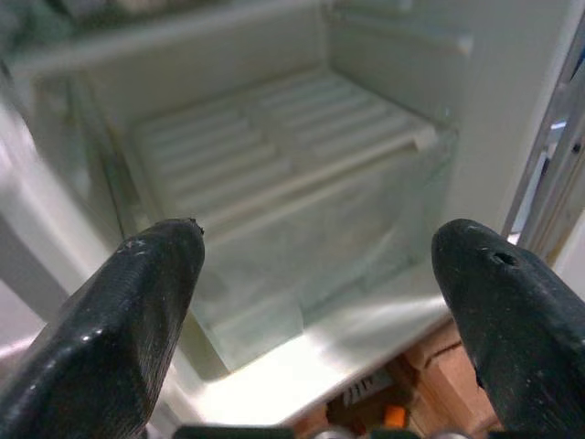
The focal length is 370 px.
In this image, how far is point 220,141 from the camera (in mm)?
383

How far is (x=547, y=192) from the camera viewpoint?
1.236 ft

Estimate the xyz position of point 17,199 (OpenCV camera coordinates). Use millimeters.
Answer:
(-140, -10, 184)

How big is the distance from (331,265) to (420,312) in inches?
6.04

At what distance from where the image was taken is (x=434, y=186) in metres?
0.46

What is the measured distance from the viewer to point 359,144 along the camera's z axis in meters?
0.36

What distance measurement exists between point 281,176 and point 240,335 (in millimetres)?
204

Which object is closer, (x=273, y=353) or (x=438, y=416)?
(x=273, y=353)

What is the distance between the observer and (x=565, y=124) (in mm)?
331

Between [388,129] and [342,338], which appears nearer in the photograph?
[388,129]

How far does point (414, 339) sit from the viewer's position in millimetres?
484

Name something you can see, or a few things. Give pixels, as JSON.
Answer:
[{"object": "clear bottom drawer", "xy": [302, 239]}]

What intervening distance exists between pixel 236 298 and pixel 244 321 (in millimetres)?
45

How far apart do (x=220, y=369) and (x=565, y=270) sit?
410 mm

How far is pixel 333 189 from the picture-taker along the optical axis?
0.36 m

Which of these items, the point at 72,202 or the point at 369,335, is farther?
the point at 369,335

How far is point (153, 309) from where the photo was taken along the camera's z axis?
7.0 centimetres

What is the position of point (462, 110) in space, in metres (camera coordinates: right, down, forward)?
(0.181, -0.119, 0.404)
